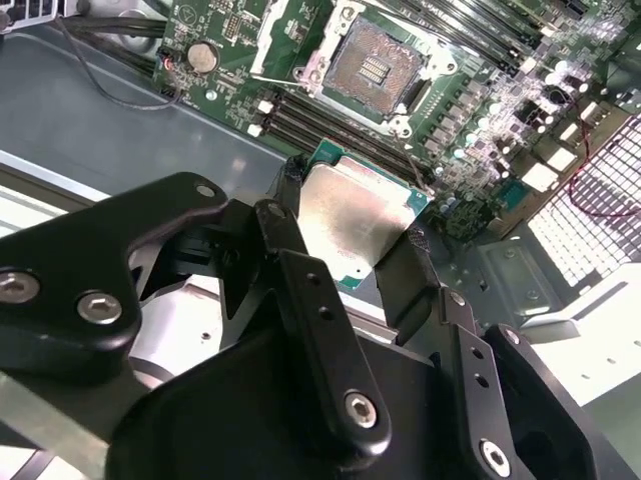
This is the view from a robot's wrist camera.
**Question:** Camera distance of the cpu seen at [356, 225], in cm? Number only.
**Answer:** 15.1

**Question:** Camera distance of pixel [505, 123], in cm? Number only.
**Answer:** 30.7

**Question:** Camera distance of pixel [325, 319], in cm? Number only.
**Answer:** 7.8

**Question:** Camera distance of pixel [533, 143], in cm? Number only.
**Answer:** 31.4

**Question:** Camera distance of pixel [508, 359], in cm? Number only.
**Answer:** 10.5

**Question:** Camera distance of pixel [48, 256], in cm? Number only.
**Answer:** 6.8

